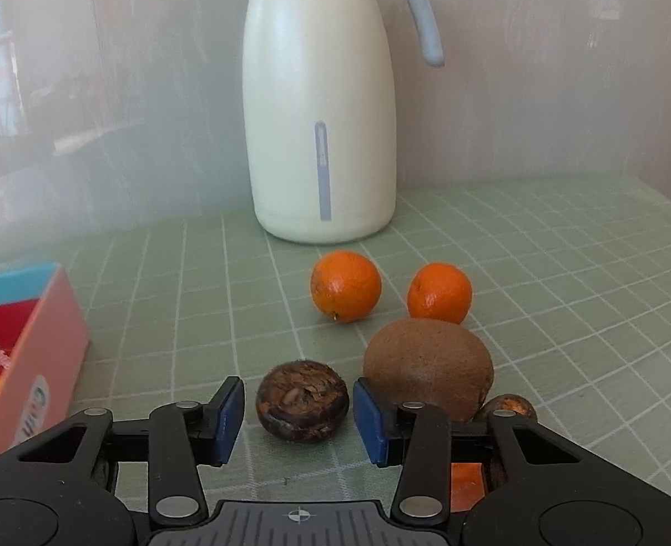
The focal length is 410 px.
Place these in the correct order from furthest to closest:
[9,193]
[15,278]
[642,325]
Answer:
[9,193]
[642,325]
[15,278]

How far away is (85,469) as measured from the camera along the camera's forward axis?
6.2cm

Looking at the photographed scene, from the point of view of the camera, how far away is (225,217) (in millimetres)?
404

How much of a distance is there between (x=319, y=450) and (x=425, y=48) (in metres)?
0.305

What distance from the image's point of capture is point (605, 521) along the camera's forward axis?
4.9cm

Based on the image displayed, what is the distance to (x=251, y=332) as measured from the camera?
24.5 cm

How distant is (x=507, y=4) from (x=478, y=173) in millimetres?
222

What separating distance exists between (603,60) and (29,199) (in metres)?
0.764

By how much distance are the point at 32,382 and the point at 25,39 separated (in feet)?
1.208

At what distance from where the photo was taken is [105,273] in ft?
1.029

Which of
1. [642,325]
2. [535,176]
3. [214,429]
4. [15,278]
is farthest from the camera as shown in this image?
[535,176]

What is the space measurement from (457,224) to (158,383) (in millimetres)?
281

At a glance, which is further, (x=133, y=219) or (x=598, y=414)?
(x=133, y=219)

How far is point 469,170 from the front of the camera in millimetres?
477

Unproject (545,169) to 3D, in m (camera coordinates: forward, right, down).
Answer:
(0.502, 0.288, -0.142)

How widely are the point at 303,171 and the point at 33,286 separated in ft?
0.685

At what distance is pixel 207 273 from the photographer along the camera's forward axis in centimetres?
30.8

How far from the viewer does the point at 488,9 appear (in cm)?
38.9

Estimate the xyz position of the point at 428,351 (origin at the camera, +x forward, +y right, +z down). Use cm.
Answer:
(16.9, 3.9, 3.2)

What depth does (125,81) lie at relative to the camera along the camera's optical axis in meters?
0.342

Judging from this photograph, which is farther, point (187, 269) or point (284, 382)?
point (187, 269)

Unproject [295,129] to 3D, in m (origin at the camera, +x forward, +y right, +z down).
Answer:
(0.294, -0.028, -0.106)

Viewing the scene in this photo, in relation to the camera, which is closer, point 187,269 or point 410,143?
point 187,269
